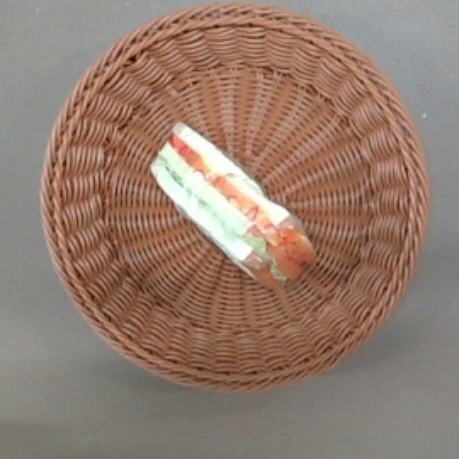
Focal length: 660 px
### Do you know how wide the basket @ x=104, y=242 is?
11.4 in

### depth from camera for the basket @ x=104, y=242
21.4 in

